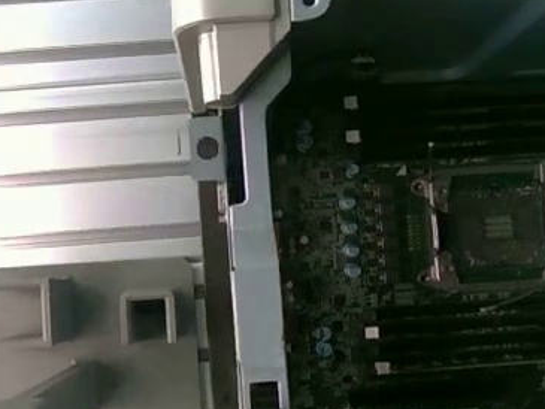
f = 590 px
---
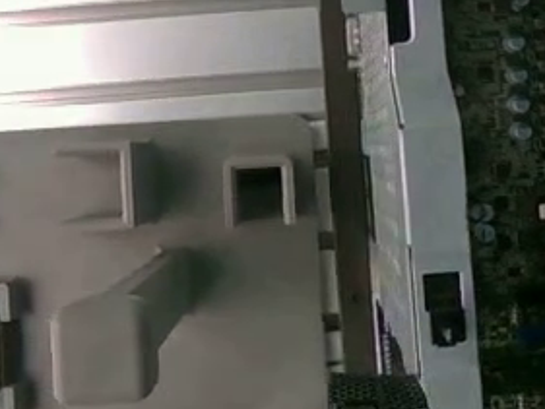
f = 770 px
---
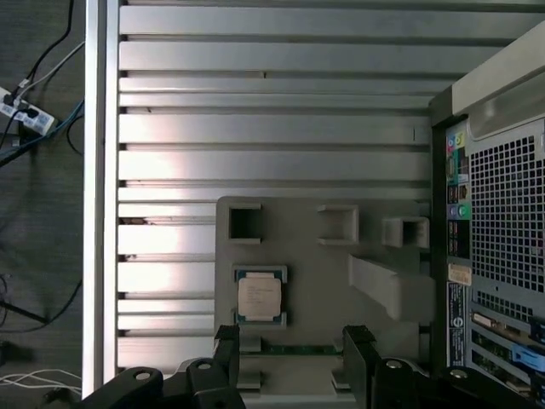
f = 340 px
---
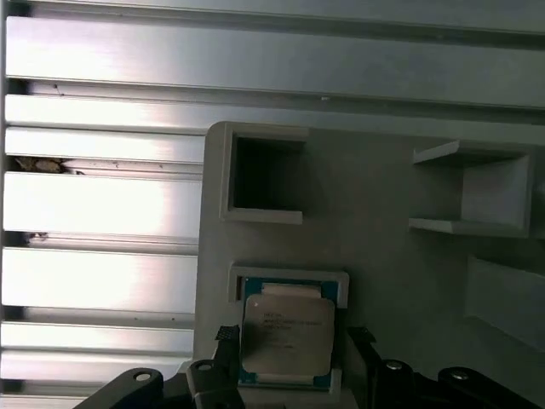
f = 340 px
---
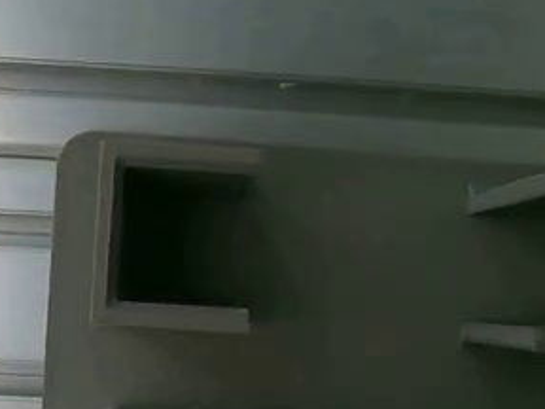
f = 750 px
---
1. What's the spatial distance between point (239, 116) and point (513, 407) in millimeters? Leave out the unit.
106
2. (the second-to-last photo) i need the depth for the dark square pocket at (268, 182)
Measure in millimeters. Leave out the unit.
171
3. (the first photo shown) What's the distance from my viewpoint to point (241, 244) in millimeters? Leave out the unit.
213
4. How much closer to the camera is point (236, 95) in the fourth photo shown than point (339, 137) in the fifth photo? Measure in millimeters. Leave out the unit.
29
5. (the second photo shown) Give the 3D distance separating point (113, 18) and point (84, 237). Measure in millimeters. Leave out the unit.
107
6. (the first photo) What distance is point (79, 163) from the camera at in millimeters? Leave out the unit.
373
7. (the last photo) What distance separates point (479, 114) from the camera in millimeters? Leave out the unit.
214
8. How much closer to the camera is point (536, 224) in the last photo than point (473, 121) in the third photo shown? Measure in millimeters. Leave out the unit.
101
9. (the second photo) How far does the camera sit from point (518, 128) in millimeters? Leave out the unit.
342
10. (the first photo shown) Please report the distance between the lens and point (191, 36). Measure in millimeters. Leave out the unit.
225
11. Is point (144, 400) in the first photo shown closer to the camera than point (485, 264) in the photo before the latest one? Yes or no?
no
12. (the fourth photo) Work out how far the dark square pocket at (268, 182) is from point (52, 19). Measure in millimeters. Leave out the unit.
140
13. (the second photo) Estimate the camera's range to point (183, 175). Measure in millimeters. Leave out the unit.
372
